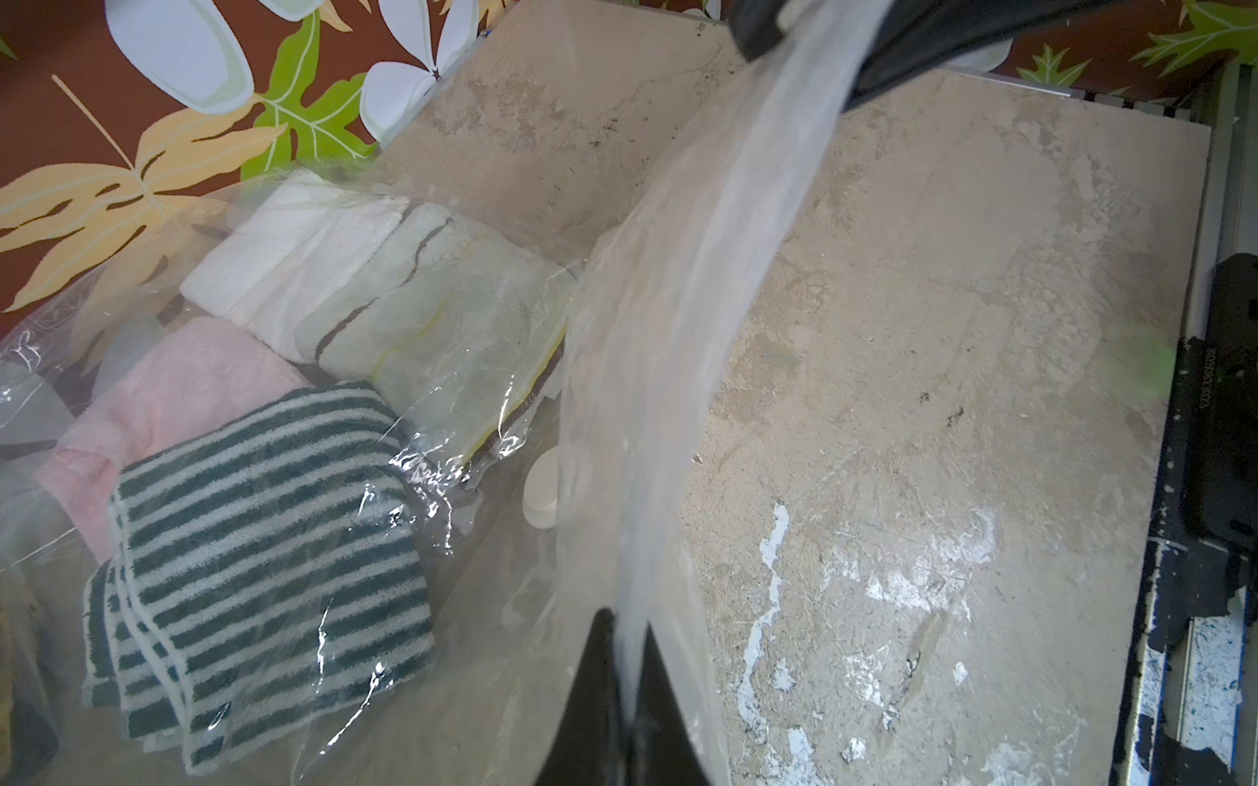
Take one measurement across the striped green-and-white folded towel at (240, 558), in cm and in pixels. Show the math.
Actual span ≈ 17.8 cm
Edge pixels: (187, 441), (314, 718)
Span in pixels = √((314 − 187)² + (718 − 441)²) = 305 px
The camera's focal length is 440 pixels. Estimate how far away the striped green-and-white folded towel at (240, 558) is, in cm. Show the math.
Distance from the camera = focal length × actual span ÷ span in pixels = 440 × 17.8 ÷ 305 = 25.7 cm
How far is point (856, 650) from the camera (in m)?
0.256
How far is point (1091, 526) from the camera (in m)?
0.264
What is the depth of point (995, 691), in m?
0.241
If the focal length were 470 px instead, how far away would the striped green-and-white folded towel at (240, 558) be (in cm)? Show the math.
Distance from the camera = focal length × actual span ÷ span in pixels = 470 × 17.8 ÷ 305 = 27.4 cm
